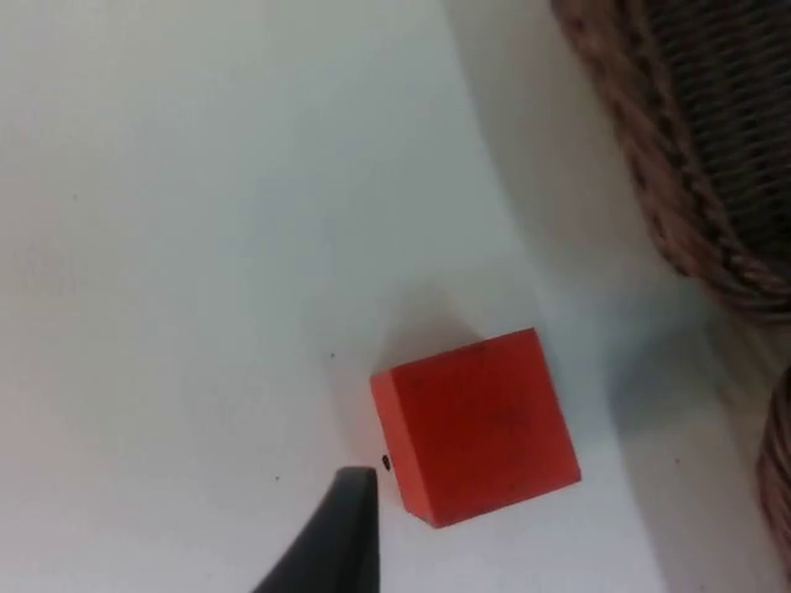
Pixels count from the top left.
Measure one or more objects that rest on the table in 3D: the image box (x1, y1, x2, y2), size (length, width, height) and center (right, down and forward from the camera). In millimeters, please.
- red cube: [371, 330, 581, 528]; [49, 48, 49]; [22, 44, 252] mm

